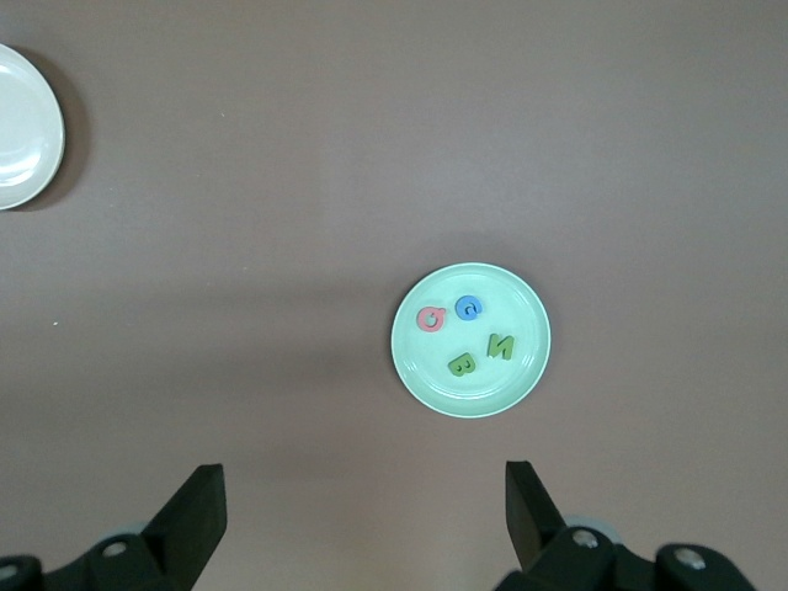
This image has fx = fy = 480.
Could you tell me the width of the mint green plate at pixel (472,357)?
About 7.8 in.
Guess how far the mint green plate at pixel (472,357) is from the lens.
About 24.2 in.
